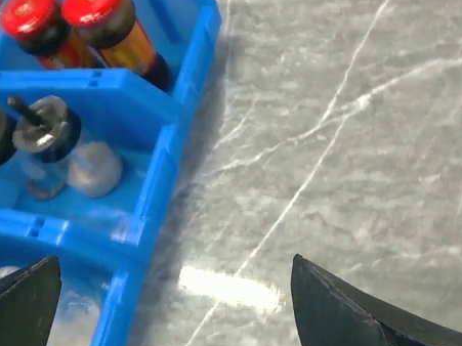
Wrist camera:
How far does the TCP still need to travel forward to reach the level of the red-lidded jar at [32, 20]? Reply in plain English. For the fingertips to be even with the red-lidded jar at [32, 20], the arm must advance 33.0 centimetres.
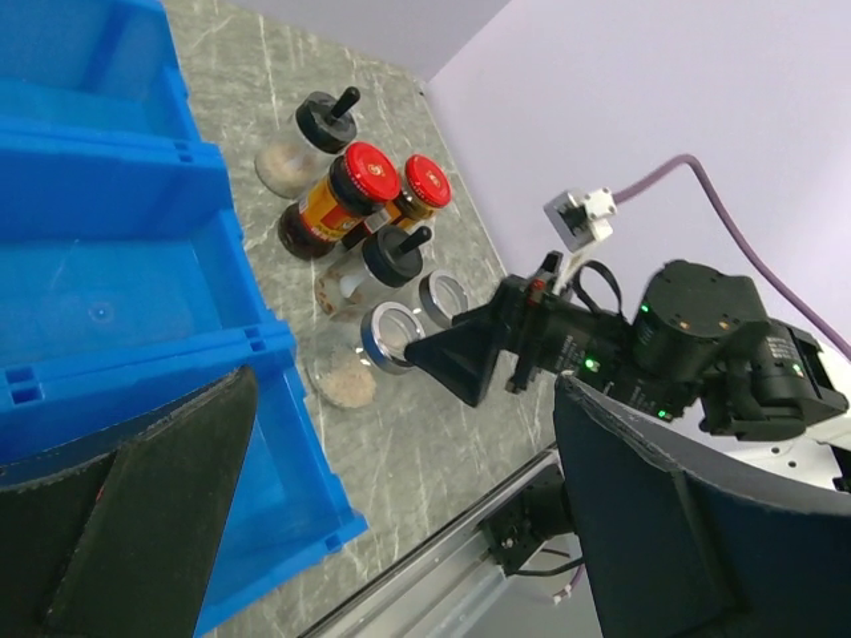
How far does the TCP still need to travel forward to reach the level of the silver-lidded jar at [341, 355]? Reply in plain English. For the fingertips to be even with the silver-lidded jar at [341, 355], the arm must advance 24.7 centimetres.
